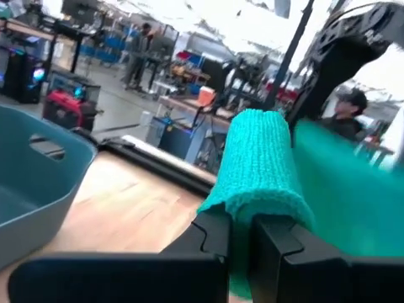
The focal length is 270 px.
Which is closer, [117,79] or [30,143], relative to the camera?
[30,143]

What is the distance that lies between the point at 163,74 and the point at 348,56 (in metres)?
4.891

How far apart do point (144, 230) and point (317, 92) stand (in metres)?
0.382

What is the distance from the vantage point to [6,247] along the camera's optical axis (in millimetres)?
259

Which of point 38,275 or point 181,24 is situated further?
point 181,24

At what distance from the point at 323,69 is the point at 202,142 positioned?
1777mm

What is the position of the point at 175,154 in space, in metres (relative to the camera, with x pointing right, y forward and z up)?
(-0.231, 2.407, -0.026)

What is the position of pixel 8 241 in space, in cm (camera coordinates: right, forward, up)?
(-18.3, 25.8, -8.6)

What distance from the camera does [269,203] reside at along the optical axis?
7.8 centimetres

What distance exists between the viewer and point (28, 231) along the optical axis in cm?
27.7

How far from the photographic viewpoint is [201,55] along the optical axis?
495.0 cm

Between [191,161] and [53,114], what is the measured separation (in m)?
1.412

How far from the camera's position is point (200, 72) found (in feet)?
16.198

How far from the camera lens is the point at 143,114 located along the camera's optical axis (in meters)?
4.357

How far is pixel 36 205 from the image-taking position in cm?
37.9

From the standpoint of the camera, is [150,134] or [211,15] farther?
[211,15]

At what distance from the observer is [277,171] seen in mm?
89
